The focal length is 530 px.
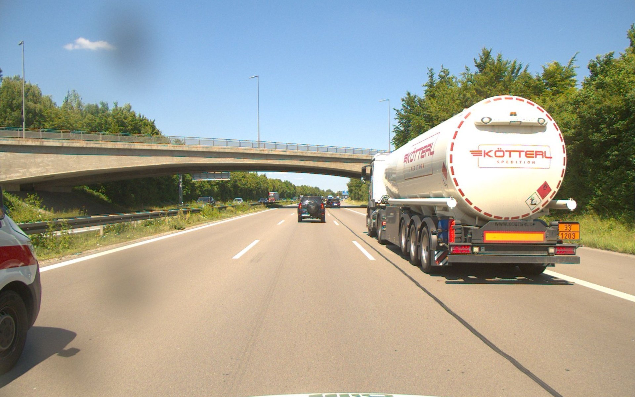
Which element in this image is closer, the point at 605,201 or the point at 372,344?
the point at 372,344

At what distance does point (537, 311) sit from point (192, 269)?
7.10m

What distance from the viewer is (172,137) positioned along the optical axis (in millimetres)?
67525

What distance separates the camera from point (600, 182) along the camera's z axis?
25.6 metres

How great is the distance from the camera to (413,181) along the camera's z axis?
1331 centimetres

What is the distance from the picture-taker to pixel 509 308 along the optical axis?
766 centimetres

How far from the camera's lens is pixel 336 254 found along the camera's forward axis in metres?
15.0

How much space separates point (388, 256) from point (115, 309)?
28.5ft

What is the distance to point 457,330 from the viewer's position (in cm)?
642

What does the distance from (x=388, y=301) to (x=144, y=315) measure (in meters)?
3.50

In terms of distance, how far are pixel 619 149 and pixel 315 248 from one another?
16087 mm

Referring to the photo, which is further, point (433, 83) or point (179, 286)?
point (433, 83)

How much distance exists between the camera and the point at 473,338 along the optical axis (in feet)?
19.9

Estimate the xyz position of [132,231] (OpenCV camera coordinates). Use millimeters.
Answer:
(-7803, 1423, 21932)

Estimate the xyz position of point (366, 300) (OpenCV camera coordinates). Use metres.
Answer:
(0.67, 1.53, 8.13)

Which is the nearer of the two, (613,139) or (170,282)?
(170,282)

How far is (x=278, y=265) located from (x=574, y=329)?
6.99 metres

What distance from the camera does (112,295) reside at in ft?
27.4

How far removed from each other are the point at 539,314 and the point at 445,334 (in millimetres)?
1921

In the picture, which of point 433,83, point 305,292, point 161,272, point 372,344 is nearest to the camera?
point 372,344

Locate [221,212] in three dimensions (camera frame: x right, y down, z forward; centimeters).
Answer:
(-868, 138, 4575)

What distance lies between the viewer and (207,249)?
1604 centimetres

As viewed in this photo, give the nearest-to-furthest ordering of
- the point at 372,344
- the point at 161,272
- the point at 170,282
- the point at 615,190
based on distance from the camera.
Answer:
the point at 372,344 → the point at 170,282 → the point at 161,272 → the point at 615,190
